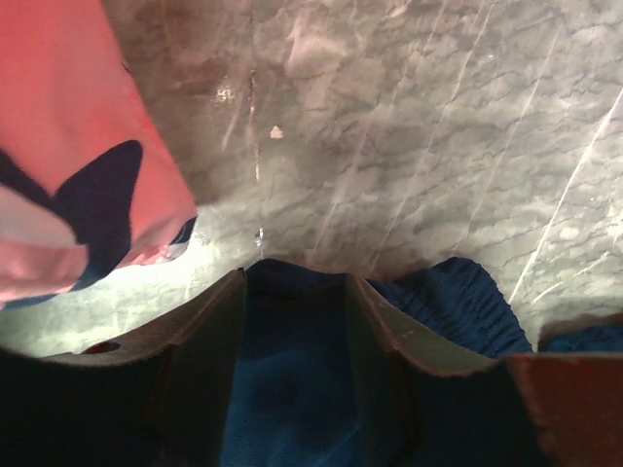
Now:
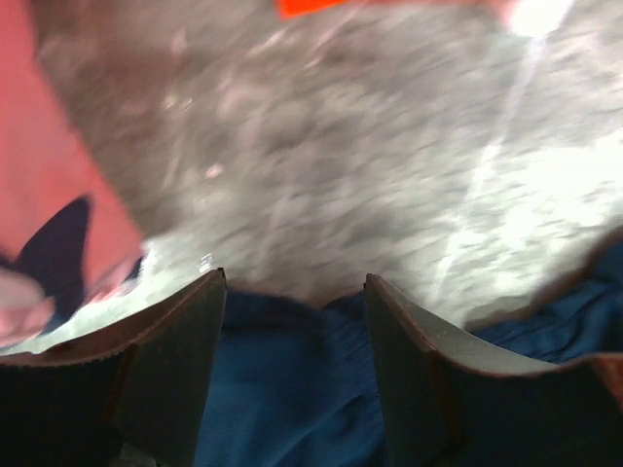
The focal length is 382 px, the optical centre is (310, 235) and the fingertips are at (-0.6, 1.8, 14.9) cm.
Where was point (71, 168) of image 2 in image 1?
[122, 112]
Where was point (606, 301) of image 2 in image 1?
out of view
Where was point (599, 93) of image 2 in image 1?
out of view
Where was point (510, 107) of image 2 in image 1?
out of view
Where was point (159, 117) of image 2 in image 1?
[220, 68]
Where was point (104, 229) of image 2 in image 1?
[153, 181]
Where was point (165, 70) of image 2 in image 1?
[231, 15]
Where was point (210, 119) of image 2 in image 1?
[276, 72]
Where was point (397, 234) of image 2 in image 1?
[476, 222]
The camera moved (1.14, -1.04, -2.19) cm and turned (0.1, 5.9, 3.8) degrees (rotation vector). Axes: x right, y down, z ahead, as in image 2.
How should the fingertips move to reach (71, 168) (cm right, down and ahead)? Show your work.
In image 1: (122, 112)
Lens distortion: small
Without the rotation = (122, 112) rotated by (-0.1, -5.9, -3.8) degrees = (62, 120)
Disparity in y = 120 − 168 = -48 px
Pixels from centre = 120 − 235 = -115 px
Depth = (focal length × move down − pixels from centre × move ahead) / disparity = (382 × (-1.04) − (-115) × (-2.19)) / (-48) = (-397.28 − 251.85) / (-48) = -649.13 / (-48) = 13.5 cm
Right of the camera = (x − centre x) × depth / focal length = (71 − 310) × 13.5 / 382 = -8.4 cm
Down from the camera = (y − centre y) × depth / focal length = (168 − 235) × 13.5 / 382 = -2.4 cm
Offset = (right, down, depth) − fingertips = (-8.4, -2.4, 13.5) − (-0.6, 1.8, 14.9) = (-7.8, -4.2, -1.4) cm
Between the fingers? no
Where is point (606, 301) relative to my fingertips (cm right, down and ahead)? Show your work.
In image 1: out of view, so can't triangulate
Estimated depth ≈ 24.8 cm
Right of the camera ≈ 19.6 cm
Down from the camera ≈ 4.3 cm
Offset = (right, down, depth) − fingertips = (19.6, 4.3, 24.8) − (-0.6, 1.8, 14.9) = (20.2, 2.5, 9.9) cm
Between the fingers? no
